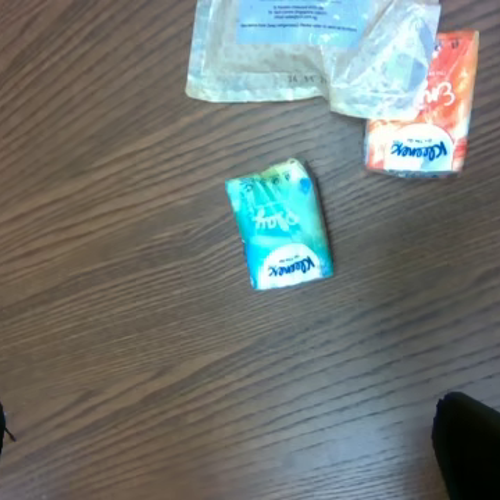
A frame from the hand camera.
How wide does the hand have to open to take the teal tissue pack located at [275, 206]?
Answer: roughly 0.049 m
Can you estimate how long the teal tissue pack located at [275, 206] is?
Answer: roughly 0.072 m
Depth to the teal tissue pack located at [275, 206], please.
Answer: roughly 0.268 m
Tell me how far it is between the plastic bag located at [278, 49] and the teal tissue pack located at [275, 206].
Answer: roughly 0.091 m
